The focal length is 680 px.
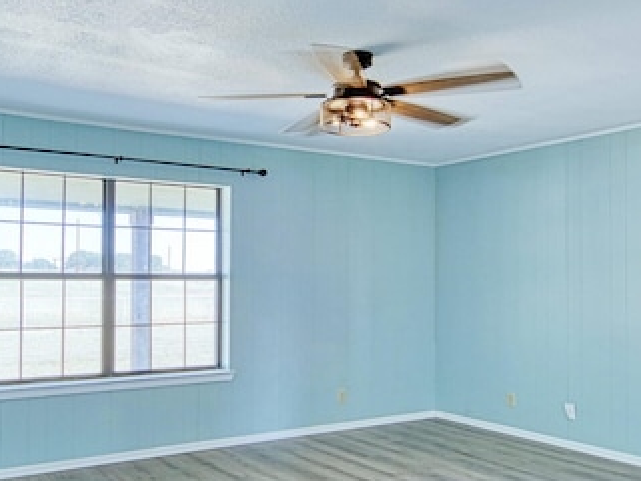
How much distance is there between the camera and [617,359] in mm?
5203

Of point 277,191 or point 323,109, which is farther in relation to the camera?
point 277,191

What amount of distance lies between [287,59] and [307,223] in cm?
251

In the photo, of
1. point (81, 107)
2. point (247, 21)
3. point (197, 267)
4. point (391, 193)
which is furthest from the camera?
point (391, 193)

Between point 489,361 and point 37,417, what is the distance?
3.80m

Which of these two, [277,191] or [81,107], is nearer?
[81,107]

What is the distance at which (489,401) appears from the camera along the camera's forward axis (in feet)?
19.9

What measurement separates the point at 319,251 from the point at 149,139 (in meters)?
1.76

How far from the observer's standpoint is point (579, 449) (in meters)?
5.34

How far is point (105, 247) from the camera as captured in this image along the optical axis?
4.89m

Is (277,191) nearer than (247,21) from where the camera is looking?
No

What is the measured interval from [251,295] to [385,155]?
1.82 metres

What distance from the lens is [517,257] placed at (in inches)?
235

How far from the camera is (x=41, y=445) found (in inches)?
175

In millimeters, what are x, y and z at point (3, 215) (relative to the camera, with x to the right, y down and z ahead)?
(-2152, -170, 4496)

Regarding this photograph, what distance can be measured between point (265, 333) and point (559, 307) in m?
2.40

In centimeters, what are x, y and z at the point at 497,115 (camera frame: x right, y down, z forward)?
(119, -84, 474)

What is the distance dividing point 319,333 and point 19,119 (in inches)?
115

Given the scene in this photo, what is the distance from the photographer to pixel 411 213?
656 cm

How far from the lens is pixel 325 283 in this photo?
5.94m

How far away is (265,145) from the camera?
564cm

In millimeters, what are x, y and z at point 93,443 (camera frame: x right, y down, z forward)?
(-1611, 1439, 4665)

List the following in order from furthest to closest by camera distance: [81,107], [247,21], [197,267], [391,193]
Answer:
[391,193], [197,267], [81,107], [247,21]
